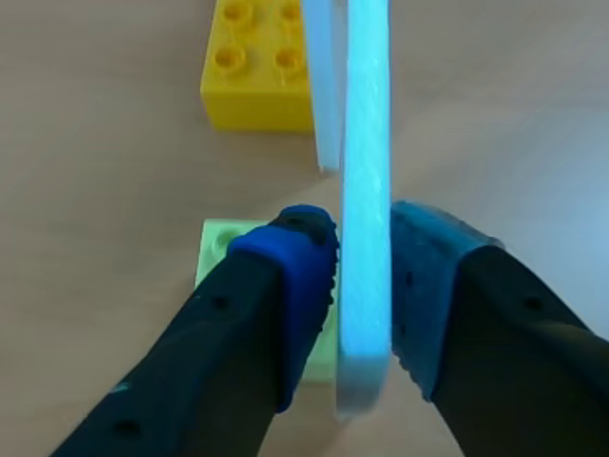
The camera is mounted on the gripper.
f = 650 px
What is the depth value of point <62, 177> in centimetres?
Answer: 17.7
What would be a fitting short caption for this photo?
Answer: Gripper and pale strip above toy bricks
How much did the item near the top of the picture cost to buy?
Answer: The photo gives no way to tell its price.
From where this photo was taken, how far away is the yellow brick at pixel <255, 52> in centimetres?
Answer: 16.7
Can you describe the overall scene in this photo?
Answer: Two dark gripper fingers with blue tips are on either side of a pale bluish strip-shaped object. Below them, a yellow studded toy brick and a light green one rest on a brownish surface. The right side of the surface looks bluish-grey.
